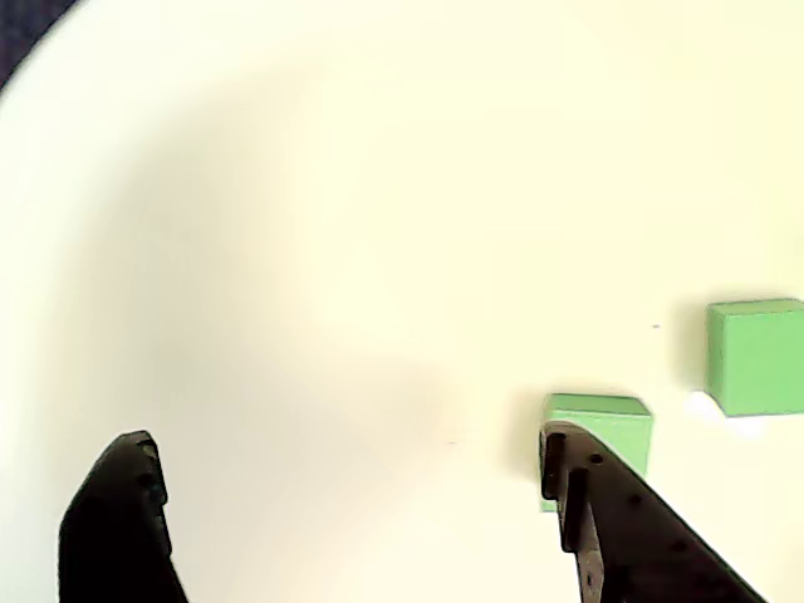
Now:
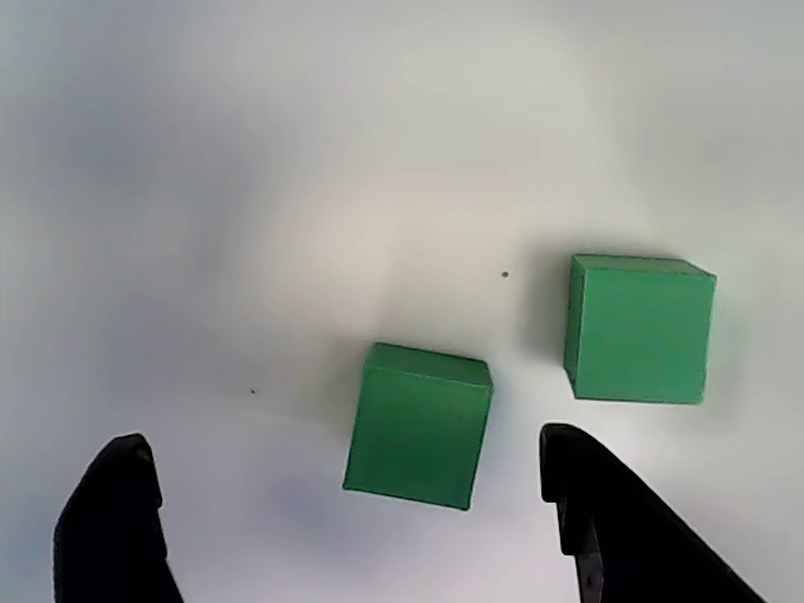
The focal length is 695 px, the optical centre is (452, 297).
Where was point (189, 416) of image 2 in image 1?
[404, 473]
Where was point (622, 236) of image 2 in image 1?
[742, 283]
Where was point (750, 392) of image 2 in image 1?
out of view
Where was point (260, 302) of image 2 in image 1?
[463, 371]
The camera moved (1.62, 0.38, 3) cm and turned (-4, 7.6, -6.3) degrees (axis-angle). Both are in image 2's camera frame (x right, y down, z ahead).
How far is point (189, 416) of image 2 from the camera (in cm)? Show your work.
In image 1: (404, 473)
Lens distortion: too large to triangulate
Depth by eye: about 12.5 cm
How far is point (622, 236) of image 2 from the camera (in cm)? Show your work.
In image 1: (742, 283)
Lens distortion: too large to triangulate
Depth by eye: about 12.6 cm
